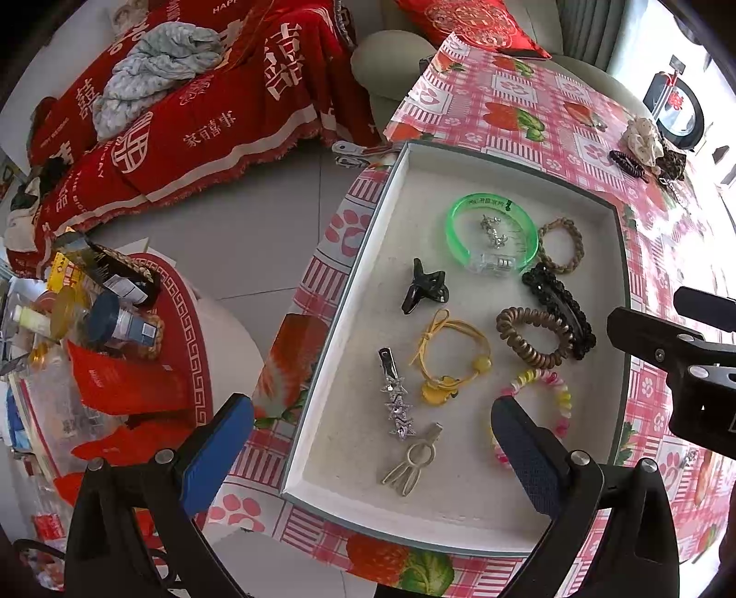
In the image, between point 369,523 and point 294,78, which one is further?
point 294,78

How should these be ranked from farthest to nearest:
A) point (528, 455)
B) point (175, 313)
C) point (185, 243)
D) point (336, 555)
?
1. point (185, 243)
2. point (175, 313)
3. point (336, 555)
4. point (528, 455)

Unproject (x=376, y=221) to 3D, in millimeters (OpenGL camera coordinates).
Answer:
(4, 67, -198)

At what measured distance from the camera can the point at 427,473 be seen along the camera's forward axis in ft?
0.53

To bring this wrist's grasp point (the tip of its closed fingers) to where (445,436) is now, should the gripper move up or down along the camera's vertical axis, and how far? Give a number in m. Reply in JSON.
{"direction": "down", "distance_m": 0.045}

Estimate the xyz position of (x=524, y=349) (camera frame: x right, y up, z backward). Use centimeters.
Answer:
(10.0, -2.3, -16.5)

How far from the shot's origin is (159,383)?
13.53 inches

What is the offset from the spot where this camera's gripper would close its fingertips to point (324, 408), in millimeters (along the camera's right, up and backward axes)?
(-31, -29, -53)

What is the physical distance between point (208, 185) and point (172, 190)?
182mm

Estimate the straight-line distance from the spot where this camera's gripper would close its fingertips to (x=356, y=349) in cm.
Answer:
6.5

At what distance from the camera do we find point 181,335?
0.44 meters

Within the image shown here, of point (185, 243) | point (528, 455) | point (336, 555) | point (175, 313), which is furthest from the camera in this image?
point (185, 243)

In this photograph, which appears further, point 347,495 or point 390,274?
point 390,274

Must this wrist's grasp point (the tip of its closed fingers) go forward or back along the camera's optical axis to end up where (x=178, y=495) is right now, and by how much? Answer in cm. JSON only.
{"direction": "back", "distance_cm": 8.2}

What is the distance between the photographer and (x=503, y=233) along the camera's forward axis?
0.683ft

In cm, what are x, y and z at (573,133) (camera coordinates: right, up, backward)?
(28.0, 25.0, -25.7)

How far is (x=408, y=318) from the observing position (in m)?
0.20

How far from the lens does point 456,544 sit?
0.13 metres

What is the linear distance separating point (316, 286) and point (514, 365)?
155 millimetres

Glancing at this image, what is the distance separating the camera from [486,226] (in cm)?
21.0

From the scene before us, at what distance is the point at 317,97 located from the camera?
670 millimetres

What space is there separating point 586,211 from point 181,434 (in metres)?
0.57

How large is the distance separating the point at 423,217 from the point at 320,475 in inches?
8.35

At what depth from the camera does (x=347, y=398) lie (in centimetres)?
18.4

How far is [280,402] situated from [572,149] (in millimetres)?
421

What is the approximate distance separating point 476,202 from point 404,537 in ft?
0.82

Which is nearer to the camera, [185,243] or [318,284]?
[318,284]
